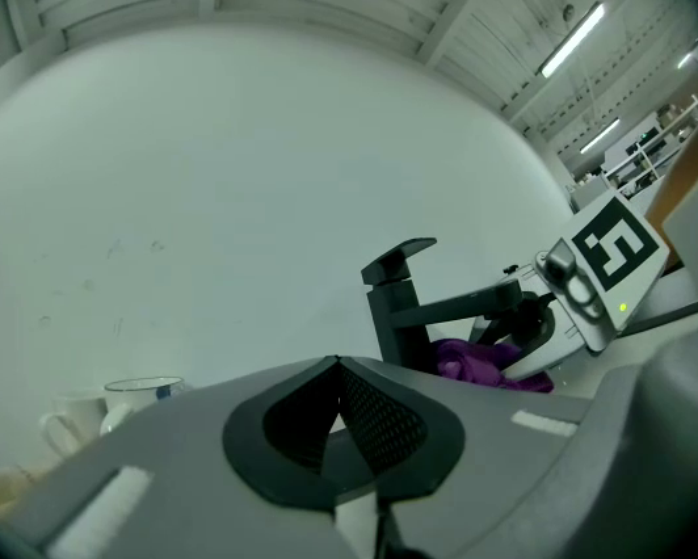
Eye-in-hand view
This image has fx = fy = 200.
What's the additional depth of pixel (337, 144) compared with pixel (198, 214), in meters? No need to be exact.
Approx. 0.13 m.

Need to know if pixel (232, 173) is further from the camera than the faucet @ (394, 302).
Yep.

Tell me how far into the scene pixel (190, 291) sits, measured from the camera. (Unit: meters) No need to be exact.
Approx. 0.19 m.

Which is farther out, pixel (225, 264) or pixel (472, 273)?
Pixel (472, 273).

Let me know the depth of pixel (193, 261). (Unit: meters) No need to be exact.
Approx. 0.20 m.

